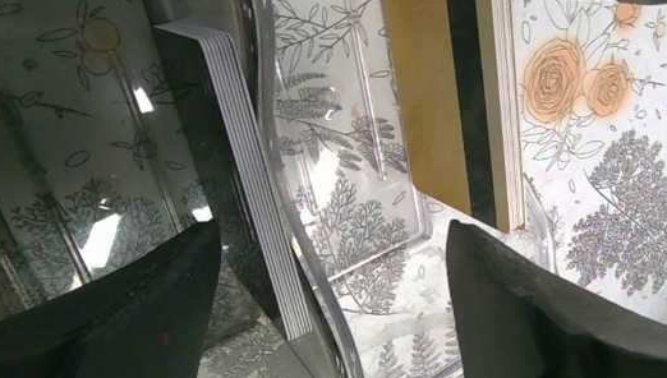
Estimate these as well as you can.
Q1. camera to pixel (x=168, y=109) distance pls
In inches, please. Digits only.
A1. 6.8

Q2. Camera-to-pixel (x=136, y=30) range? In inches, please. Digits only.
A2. 6.3

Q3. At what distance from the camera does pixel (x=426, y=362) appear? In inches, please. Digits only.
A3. 10.5

